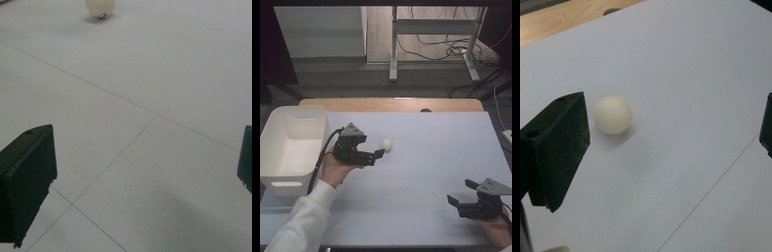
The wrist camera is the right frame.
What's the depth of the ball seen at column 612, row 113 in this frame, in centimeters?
22.3 centimeters
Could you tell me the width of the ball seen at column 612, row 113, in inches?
1.5 inches
